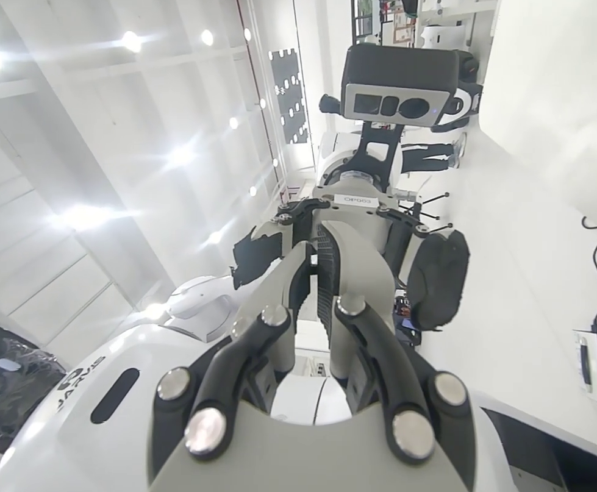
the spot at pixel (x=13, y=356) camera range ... 50cm
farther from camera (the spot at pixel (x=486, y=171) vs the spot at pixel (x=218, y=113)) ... the spot at pixel (x=218, y=113)
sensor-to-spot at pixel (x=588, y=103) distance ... 23cm
